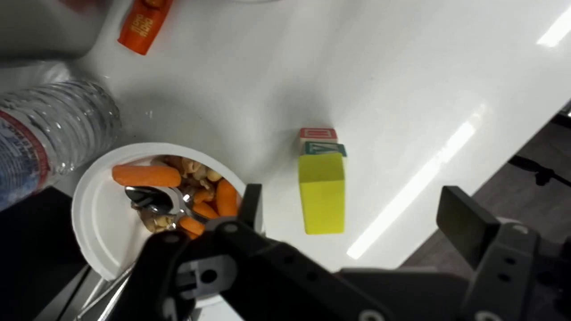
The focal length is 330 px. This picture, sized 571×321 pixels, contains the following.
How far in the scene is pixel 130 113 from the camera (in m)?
0.28

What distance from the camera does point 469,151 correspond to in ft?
0.93

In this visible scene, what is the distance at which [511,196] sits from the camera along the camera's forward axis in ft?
4.02

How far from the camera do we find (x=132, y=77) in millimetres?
274

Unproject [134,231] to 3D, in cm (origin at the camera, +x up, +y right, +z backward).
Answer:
(-6.6, -14.3, -30.7)

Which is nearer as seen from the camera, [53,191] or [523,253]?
[523,253]

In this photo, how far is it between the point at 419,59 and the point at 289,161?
0.14 meters

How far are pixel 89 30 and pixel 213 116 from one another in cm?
10.9

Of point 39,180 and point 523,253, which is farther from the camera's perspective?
point 39,180

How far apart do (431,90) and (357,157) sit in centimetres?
8.1

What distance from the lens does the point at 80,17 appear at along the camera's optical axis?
22.1cm

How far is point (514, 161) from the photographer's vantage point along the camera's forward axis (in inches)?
31.62

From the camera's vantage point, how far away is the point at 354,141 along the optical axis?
0.28m

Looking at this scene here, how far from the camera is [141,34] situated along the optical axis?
9.60 inches

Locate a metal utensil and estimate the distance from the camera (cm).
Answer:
(149,198), 27.9 cm

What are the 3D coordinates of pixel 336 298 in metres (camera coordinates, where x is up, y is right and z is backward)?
(-0.031, 0.011, -0.074)

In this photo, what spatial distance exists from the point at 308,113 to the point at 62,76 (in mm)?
209

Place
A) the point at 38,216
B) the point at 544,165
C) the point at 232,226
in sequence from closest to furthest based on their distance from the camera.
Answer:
the point at 232,226 < the point at 38,216 < the point at 544,165
